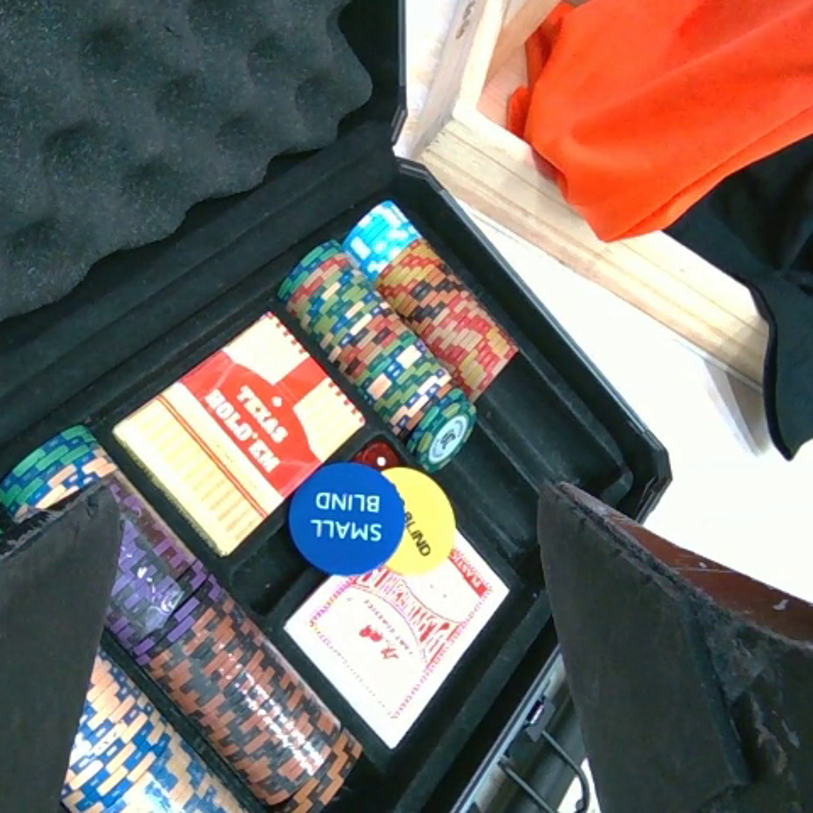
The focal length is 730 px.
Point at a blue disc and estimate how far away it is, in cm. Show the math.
Location: (348, 507)
Edges: (290, 519), (403, 519)
Apparent size = 403 − 290 = 113 px
Real size ≈ 4.7 cm
Distance = focal length × real size / apparent size = 730 × 4.7 / 113 = 30.4 cm
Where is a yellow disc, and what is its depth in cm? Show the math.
Location: (427, 542)
Edges: (418, 469), (421, 574)
Apparent size = √((421 − 418)² + (574 − 469)²) = 105 px
Real size ≈ 4.6 cm
Distance = focal length × real size / apparent size = 730 × 4.6 / 105 = 32.0 cm
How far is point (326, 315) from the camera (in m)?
0.329
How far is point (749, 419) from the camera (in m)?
0.498
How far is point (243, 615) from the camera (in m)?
0.266
